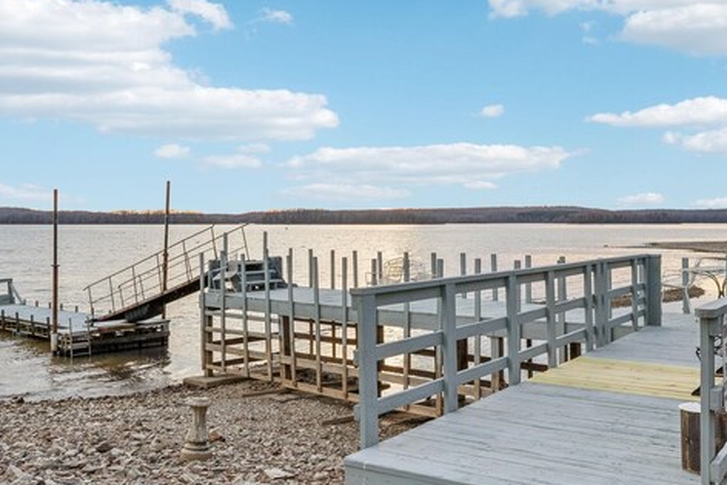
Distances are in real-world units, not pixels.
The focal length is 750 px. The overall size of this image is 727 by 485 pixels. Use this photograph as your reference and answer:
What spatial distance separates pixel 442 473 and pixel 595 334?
16.7ft

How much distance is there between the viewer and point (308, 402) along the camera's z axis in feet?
52.7

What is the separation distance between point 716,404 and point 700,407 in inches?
7.8

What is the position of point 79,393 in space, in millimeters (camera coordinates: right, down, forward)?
(-7678, 4079, 20273)

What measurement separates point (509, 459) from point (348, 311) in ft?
35.9

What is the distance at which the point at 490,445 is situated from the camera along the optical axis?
200 inches

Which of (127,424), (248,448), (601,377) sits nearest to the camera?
(601,377)

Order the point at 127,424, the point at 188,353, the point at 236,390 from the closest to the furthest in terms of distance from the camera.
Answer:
the point at 127,424
the point at 236,390
the point at 188,353

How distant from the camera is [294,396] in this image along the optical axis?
1656 cm

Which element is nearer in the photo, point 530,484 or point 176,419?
point 530,484

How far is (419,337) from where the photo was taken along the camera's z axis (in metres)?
5.77

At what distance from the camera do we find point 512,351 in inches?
272

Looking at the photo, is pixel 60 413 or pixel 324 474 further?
pixel 60 413

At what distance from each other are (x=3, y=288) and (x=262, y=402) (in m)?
39.8

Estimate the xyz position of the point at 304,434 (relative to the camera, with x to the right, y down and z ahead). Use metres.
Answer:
(-1.06, 3.45, 13.47)

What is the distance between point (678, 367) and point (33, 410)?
14254 millimetres

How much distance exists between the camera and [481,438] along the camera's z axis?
5260 mm

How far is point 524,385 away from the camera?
6.91 metres

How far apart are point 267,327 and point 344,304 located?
10.2ft

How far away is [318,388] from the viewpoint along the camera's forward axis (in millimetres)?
16249

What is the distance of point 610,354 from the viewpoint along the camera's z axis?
8401 mm

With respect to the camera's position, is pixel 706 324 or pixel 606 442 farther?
pixel 606 442

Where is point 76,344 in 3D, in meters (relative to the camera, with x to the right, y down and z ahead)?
(-9.82, 3.48, 25.65)
